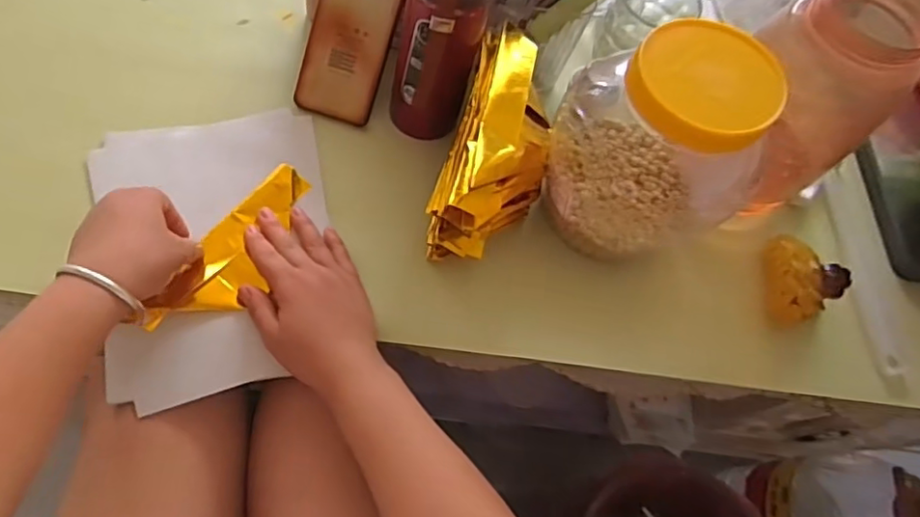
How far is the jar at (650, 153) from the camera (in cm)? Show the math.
Endpoints: (553, 120), (779, 118)
True size ≈ 17.2 cm
Size in the image = √((779 - 553)² + (120 - 118)²) = 226 px
Focal length ≈ 610 px
Distance = focal length · true size / size in the image = 610 · 17.2 / 226 = 46.4 cm
